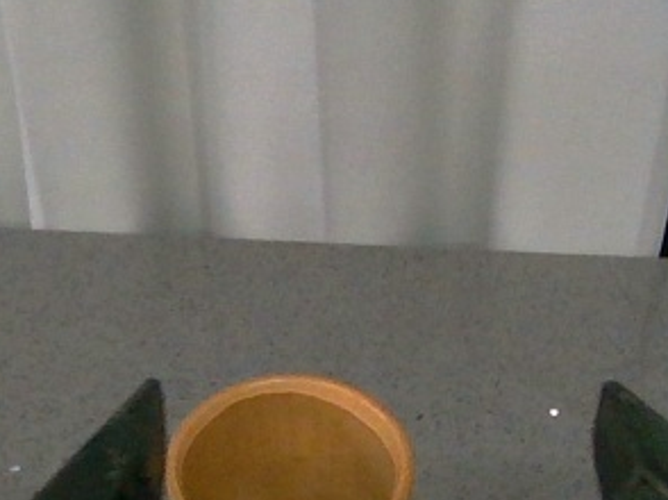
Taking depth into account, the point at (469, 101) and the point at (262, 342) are 21.5 centimetres apart.
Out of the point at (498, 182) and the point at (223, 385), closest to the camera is the point at (223, 385).
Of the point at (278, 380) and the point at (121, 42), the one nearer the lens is the point at (278, 380).
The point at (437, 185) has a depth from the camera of 65.1 centimetres.
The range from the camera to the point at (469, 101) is 61.4 centimetres.
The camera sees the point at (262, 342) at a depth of 55.9 centimetres.
